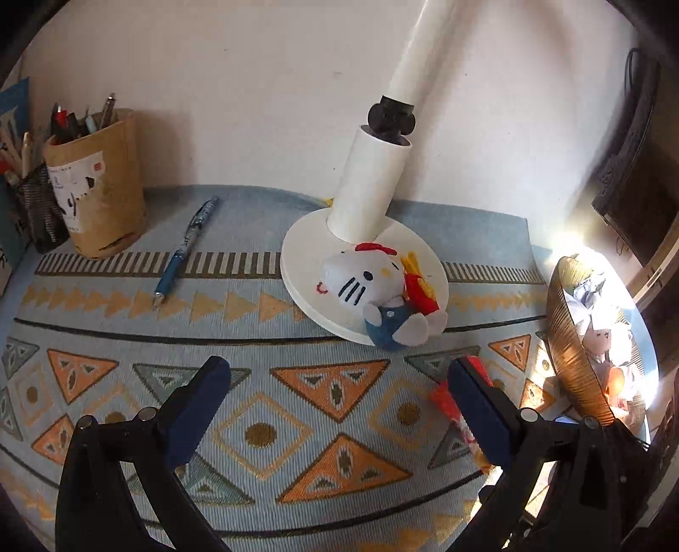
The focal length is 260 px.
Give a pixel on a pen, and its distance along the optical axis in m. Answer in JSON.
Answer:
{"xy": [187, 242], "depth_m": 0.202}

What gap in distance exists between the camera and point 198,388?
76 millimetres

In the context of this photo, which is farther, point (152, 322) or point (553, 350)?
point (553, 350)

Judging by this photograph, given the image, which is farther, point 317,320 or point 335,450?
point 317,320

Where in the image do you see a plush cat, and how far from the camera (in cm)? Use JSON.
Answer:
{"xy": [374, 289], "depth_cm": 16.0}

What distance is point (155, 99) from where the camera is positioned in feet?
0.51

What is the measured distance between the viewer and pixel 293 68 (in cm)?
17.2

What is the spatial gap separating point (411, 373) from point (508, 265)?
26.1cm

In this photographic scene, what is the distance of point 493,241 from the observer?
335 mm

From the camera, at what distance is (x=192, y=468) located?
0.349 feet

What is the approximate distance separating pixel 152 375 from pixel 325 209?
0.22 m

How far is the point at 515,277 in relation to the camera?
31.4cm

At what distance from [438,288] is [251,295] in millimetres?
163

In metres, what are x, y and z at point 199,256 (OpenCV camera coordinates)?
(-0.121, -0.024, 0.208)

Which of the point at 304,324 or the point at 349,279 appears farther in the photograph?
the point at 304,324

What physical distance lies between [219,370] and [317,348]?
9.7 cm

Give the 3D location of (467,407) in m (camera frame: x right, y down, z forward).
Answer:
(0.050, 0.048, 0.083)

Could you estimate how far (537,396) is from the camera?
0.19 meters

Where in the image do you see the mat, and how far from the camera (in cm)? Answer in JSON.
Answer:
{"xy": [263, 370], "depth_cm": 16.2}

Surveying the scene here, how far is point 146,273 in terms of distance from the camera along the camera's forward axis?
181mm
